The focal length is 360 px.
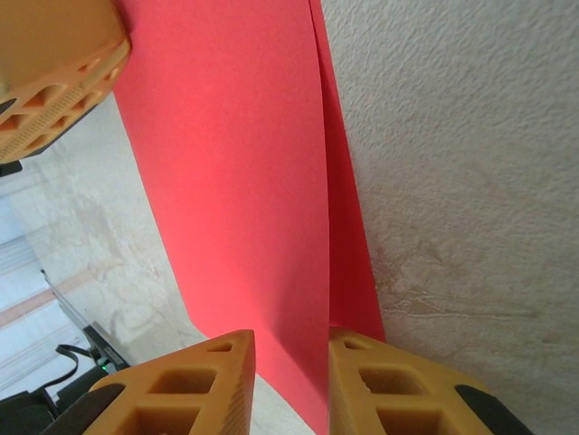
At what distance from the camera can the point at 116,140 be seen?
153 millimetres

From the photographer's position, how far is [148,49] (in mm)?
106

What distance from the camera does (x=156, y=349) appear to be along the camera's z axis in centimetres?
27.2

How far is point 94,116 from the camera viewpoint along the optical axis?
159 mm

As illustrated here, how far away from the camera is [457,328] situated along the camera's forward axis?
0.07 meters

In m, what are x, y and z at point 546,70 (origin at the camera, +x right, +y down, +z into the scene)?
(0.035, -0.019, 0.047)

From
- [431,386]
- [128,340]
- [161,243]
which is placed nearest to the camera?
[431,386]

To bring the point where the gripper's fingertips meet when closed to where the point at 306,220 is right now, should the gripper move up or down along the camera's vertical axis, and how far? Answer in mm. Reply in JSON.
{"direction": "up", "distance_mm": 33}

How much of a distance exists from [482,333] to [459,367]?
1.3 centimetres

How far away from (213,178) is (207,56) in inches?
1.41

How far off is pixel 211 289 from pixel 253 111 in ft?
0.29

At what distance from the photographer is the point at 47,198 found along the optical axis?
0.31m

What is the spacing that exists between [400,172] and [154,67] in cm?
8.2

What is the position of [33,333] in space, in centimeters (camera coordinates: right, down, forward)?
(-45.5, 21.1, 63.4)

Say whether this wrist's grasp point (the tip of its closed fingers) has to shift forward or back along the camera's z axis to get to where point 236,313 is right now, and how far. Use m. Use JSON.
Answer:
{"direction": "forward", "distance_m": 0.049}

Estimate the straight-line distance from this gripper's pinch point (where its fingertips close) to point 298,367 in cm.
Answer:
3.7

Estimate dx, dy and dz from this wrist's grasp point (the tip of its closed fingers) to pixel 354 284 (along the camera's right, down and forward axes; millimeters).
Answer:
(16, -17, -5)

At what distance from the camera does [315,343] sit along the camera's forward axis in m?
0.11

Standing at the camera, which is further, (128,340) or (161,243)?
(128,340)

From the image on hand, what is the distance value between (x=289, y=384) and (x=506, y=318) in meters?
0.09

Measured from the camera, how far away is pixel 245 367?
0.08 meters

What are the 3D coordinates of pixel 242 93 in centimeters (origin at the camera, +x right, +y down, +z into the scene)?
(-1.1, -3.0, 8.7)

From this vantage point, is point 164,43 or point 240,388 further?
point 164,43

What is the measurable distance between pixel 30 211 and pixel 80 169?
0.28 metres

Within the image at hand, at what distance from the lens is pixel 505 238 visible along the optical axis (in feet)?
0.20

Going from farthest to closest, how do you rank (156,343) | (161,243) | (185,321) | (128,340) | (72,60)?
(128,340) > (156,343) > (185,321) > (161,243) > (72,60)

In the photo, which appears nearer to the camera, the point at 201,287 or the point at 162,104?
the point at 162,104
